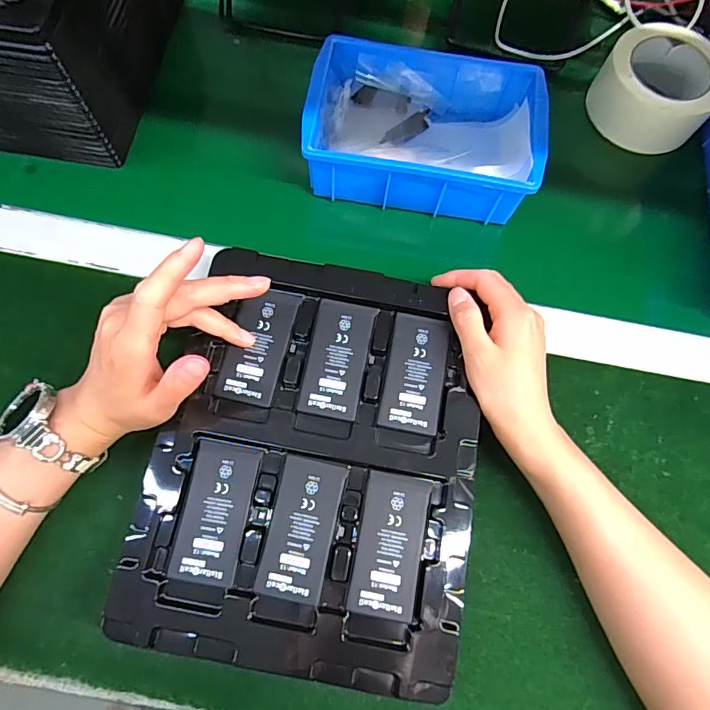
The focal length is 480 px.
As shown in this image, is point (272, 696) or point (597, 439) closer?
point (272, 696)

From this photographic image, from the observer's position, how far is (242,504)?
12.53 inches

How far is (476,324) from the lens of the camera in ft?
1.098

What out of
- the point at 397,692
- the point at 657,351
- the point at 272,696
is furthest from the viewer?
the point at 657,351

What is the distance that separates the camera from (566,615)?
339 mm

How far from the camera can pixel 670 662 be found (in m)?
0.284

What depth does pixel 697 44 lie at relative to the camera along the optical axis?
45.2 centimetres

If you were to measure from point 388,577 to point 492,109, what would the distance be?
0.430 m

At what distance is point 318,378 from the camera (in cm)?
34.6

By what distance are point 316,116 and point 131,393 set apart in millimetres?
265

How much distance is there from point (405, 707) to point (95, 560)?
0.779 ft

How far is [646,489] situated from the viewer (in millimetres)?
368

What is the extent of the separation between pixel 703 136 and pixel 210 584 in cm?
59.1

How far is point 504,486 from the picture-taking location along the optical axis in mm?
365

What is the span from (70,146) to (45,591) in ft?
1.169

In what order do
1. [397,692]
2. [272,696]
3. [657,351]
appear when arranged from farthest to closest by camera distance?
[657,351], [272,696], [397,692]

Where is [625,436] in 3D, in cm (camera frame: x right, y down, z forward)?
(21.7, 6.6, 38.1)

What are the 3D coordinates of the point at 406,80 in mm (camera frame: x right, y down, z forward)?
(48, -256, 444)

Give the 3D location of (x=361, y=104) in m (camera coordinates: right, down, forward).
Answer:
(0.006, -0.235, 0.445)

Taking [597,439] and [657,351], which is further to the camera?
[657,351]

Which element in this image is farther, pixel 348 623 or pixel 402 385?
pixel 402 385

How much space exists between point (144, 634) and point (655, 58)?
0.653 metres

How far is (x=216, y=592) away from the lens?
0.300 m
